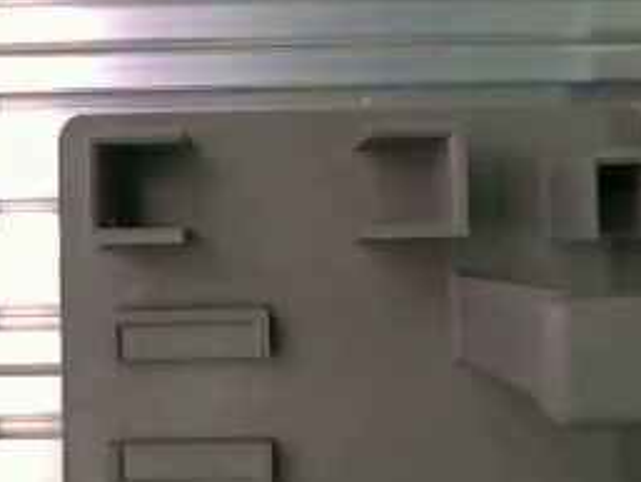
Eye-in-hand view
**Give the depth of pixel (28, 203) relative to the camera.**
approximately 36.4 centimetres

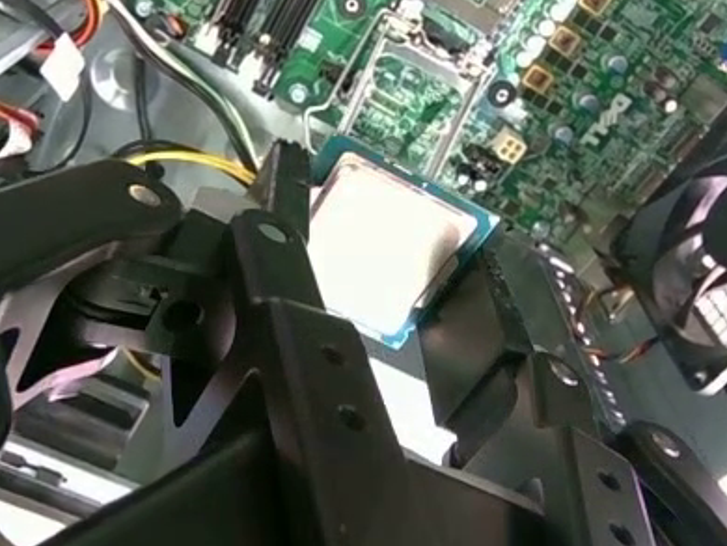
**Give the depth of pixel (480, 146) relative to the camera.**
approximately 33.4 centimetres

